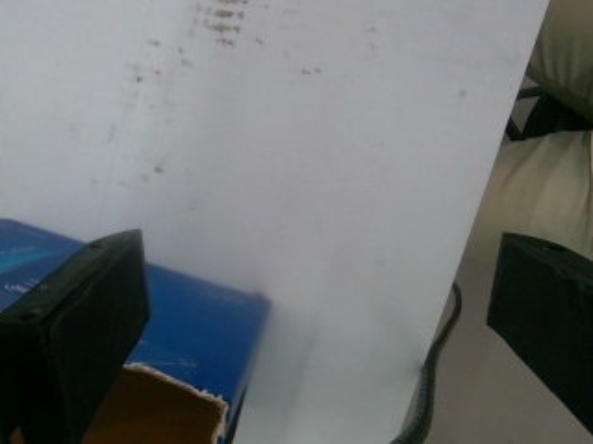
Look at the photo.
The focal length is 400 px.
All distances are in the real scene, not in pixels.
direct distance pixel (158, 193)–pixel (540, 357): 30 cm
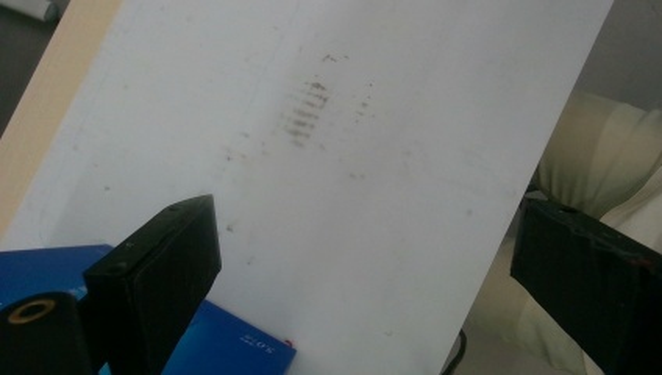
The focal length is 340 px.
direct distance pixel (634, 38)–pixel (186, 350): 132 cm
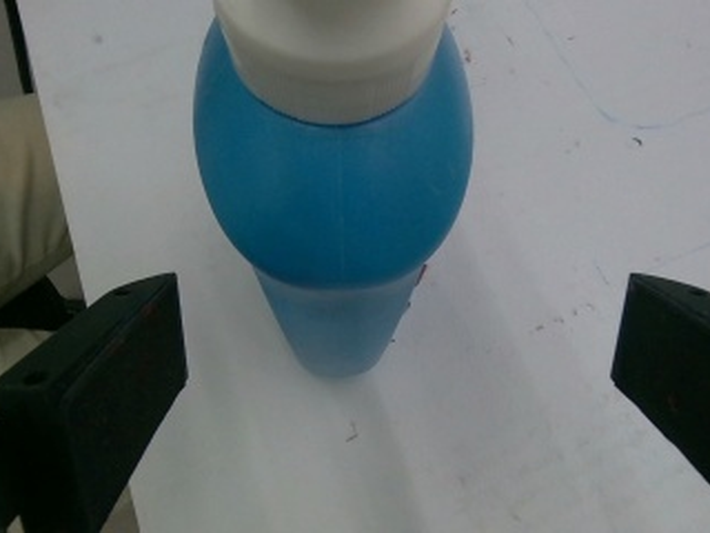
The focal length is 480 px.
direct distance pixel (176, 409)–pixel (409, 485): 11 cm
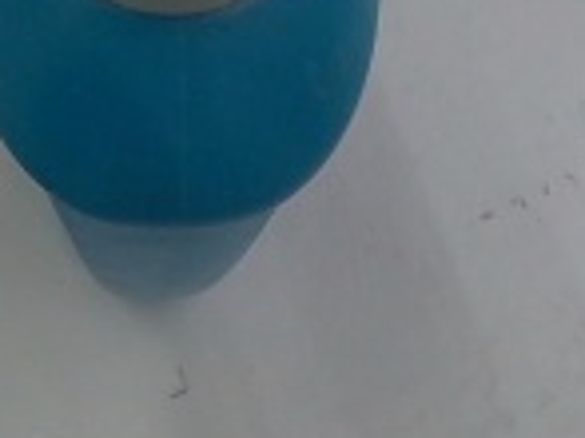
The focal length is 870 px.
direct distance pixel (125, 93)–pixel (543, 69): 22 cm
